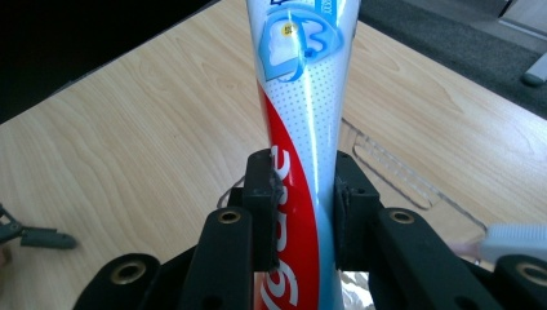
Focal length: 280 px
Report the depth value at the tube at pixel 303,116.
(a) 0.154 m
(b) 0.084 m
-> b
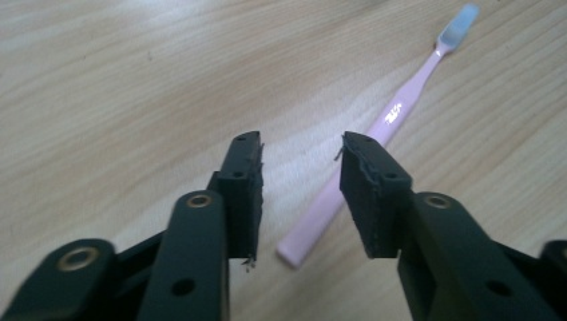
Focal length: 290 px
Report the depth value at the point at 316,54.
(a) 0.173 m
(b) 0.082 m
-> a
